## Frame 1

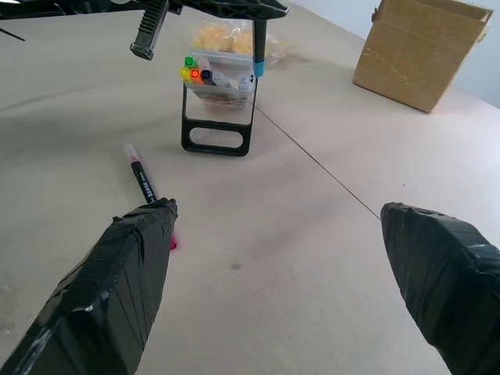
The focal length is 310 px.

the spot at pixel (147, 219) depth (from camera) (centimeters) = 8.0
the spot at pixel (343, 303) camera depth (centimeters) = 24.0
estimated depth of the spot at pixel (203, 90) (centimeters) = 30.0
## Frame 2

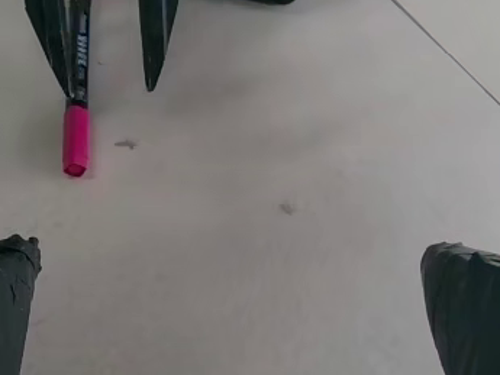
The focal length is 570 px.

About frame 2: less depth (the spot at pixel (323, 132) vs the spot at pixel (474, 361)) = spot at pixel (474, 361)
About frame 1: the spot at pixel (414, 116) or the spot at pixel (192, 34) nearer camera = spot at pixel (414, 116)
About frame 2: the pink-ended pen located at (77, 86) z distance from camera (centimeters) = 24.7
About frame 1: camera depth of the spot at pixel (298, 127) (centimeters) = 39.8
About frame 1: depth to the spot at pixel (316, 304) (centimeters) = 23.8
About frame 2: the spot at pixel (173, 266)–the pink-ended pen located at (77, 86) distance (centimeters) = 9.3
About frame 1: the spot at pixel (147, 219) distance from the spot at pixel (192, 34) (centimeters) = 56.9
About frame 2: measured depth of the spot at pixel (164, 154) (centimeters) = 24.8
